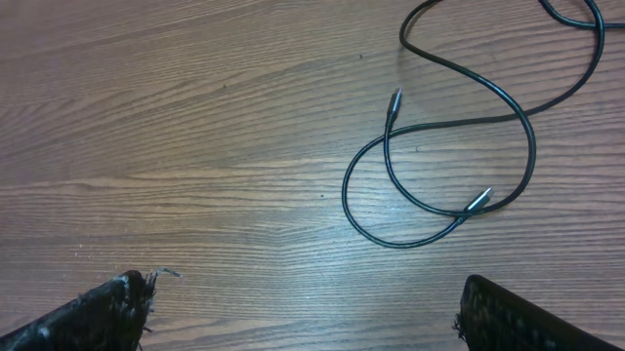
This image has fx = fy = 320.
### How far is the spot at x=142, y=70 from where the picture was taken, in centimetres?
Estimated at 43.2 centimetres.

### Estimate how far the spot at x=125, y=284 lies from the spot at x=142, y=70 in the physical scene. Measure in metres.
That's roughly 0.429 metres.

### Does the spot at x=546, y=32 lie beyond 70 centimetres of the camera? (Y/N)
N.

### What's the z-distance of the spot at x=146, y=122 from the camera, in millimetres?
408 millimetres or so.

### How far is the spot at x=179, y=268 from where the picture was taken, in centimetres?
The spot at x=179, y=268 sits about 34.9 centimetres away.

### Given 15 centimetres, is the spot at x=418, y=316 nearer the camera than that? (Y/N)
N.

